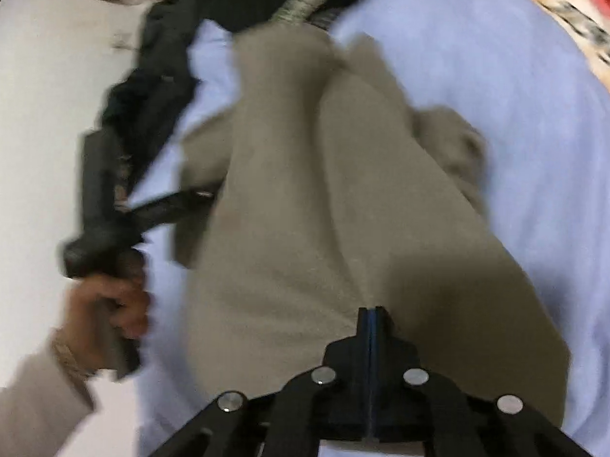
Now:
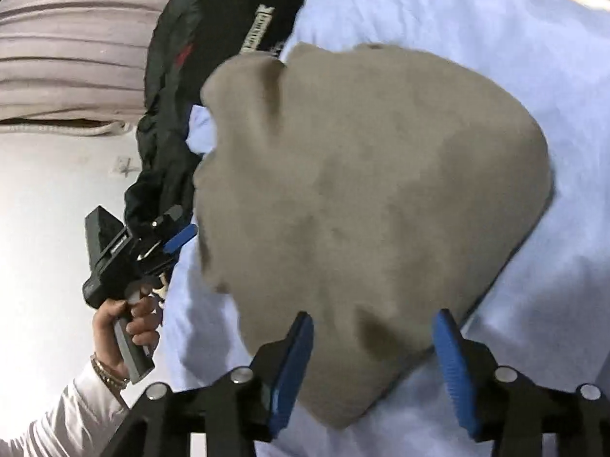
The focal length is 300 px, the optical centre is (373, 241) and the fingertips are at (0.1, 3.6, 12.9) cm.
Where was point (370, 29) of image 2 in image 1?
[466, 93]
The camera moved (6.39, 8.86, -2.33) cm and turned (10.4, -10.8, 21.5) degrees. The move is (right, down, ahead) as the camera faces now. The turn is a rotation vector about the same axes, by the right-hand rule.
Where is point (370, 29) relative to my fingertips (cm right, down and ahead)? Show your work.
Match in image 1: (466, 93)
Lens distortion: noticeable, but triangulation still works here
With the camera's turn undone = (466, 93) rotated by (-10.4, 10.8, -21.5) degrees = (469, 116)
Parallax in x = 469 - 370 = 99 px
Pixels from centre = 469 - 373 = 96 px
Depth = (focal length · move right - pixels from centre · move ahead) / parallax = (300 · 6.39 - 96 · (-2.33)) / 99 = (1917 - (-223.68)) / 99 = 2140.68 / 99 = 21.6 cm
Right of the camera ≈ -0.3 cm
Down from the camera ≈ -18.8 cm
From the fingertips = (right, down, depth) - fingertips = (-0.3, -18.8, 21.6) - (0.1, 3.6, 12.9) = (-0.4, -22.4, 8.7) cm
If I closed now, would that point be between the fingertips? no
